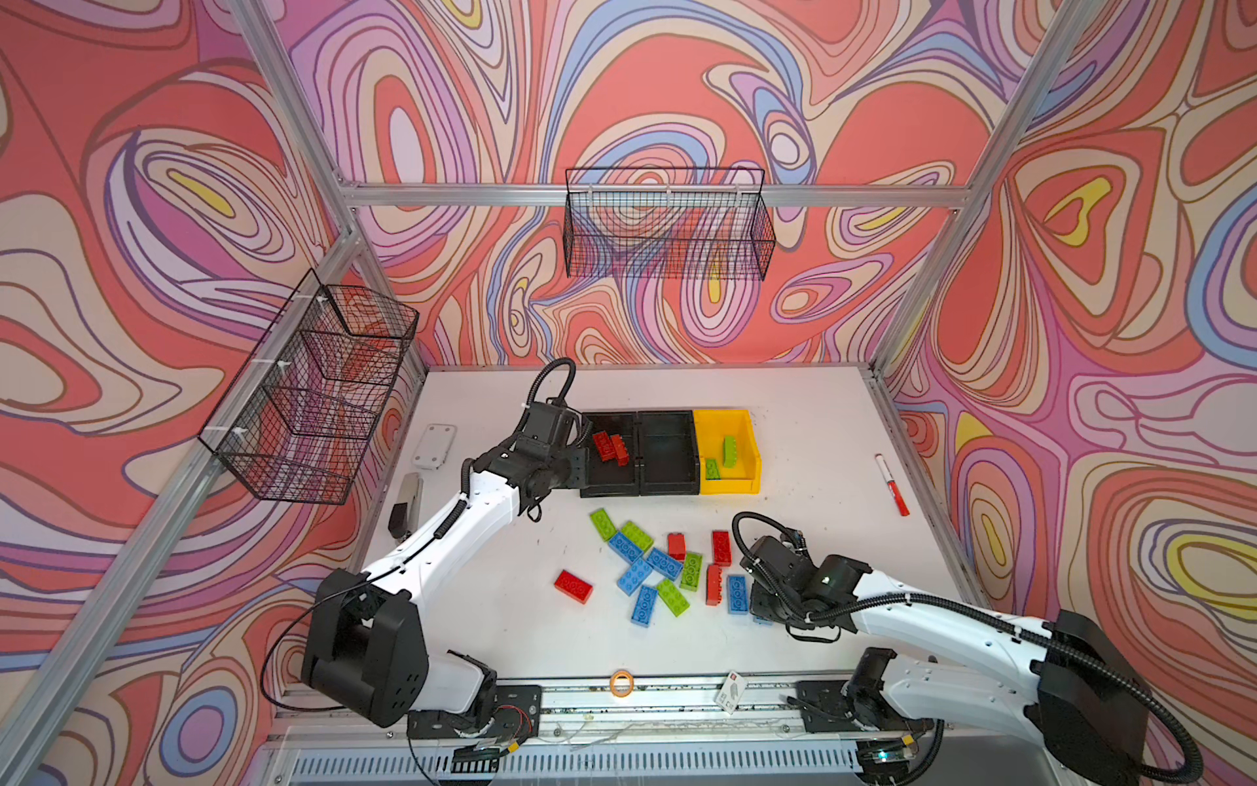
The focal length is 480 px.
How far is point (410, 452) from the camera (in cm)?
106.0
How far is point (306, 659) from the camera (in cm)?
43.3
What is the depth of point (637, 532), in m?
0.933
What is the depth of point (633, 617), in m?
0.828
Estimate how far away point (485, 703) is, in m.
0.655
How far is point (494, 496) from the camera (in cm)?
55.1
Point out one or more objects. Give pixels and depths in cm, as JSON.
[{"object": "yellow bin", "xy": [711, 433], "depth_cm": 111.2}, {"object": "white plastic plate", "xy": [437, 441], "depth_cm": 107.3}, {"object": "orange rubber ring", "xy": [621, 673], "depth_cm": 77.1}]
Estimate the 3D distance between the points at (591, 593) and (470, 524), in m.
0.421
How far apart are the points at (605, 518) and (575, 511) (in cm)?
6.5
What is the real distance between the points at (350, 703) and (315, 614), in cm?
8.3
